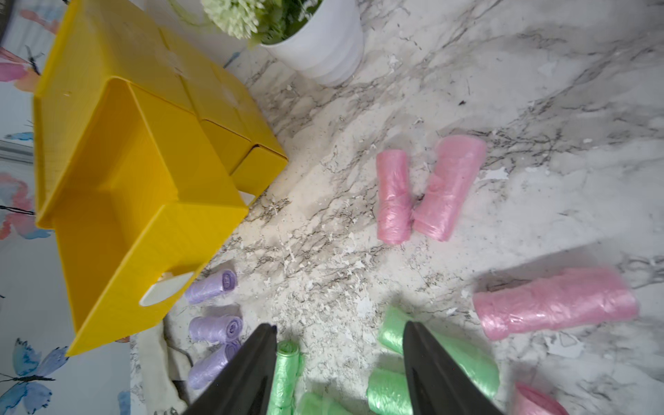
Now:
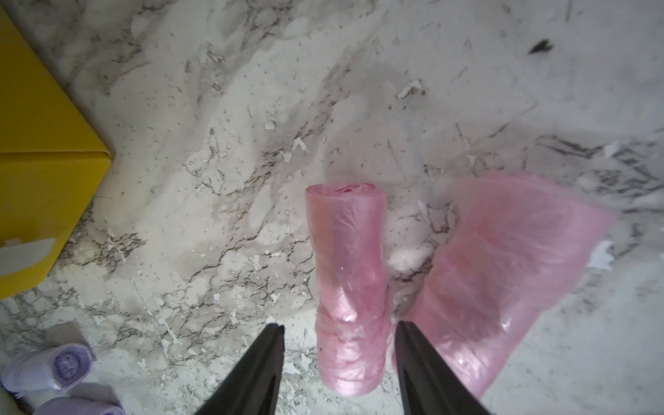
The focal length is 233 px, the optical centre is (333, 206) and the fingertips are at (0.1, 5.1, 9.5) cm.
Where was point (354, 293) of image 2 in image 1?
[394, 187]
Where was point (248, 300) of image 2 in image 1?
[340, 225]
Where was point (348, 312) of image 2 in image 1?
[392, 196]
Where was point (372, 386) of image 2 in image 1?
[403, 238]
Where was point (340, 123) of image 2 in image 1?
[390, 136]
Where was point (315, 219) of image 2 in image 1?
[379, 162]
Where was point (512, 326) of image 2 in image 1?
[456, 187]
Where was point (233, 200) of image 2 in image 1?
[340, 174]
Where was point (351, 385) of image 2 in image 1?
[392, 231]
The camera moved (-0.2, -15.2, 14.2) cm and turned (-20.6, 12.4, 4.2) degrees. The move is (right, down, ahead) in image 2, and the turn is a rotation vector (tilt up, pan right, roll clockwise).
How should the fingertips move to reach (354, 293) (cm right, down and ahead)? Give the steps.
Match in image 1: (394, 187)
Lens distortion: small
With the camera's turn undone = (394, 187) rotated by (20.6, -12.4, -4.2) degrees = (340, 95)
Parallax in y = 95 - 293 = -198 px
Pixels from centre = 95 - 206 = -111 px
Depth = (focal length × move down - pixels from centre × move ahead) / parallax = (233 × (-15.2) - (-111) × 14.2) / (-198) = (-3541.6 - (-1576.2)) / (-198) = -1965.4 / (-198) = 9.9 cm
Right of the camera ≈ 0.9 cm
Down from the camera ≈ 3.5 cm
From the fingertips = (right, down, depth) - fingertips = (0.9, 3.5, 9.9) - (0.1, 5.1, 9.5) = (0.8, -1.6, 0.4) cm
Would closing now pinch that exact spot? maybe
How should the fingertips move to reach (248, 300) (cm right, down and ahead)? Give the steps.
Match in image 1: (340, 225)
Lens distortion: small
With the camera's turn undone = (340, 225) rotated by (20.6, -12.4, -4.2) degrees = (286, 140)
Parallax in y = 140 - 300 = -160 px
Pixels from centre = 140 - 206 = -66 px
Depth = (focal length × move down - pixels from centre × move ahead) / parallax = (233 × (-15.2) - (-66) × 14.2) / (-160) = (-3541.6 - (-937.2)) / (-160) = -2604.4 / (-160) = 16.3 cm
Right of the camera ≈ -5.9 cm
Down from the camera ≈ 6.1 cm
From the fingertips = (right, down, depth) - fingertips = (-5.9, 6.1, 16.3) - (0.1, 5.1, 9.5) = (-6.0, 1.0, 6.8) cm
Would closing now pinch that exact spot? no
